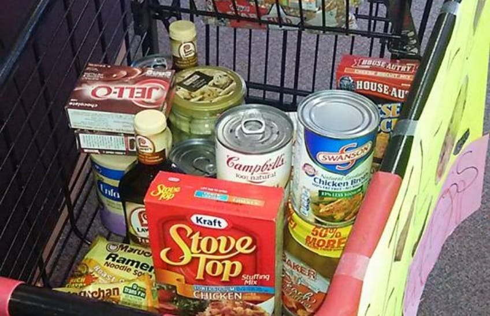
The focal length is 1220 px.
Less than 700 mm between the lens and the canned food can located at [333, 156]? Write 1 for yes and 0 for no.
0
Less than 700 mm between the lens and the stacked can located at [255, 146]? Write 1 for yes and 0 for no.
0
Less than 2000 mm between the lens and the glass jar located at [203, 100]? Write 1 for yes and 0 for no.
1
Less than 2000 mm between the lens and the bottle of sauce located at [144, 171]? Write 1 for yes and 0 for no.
1
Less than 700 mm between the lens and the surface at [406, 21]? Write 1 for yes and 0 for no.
0
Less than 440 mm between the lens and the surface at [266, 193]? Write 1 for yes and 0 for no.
0
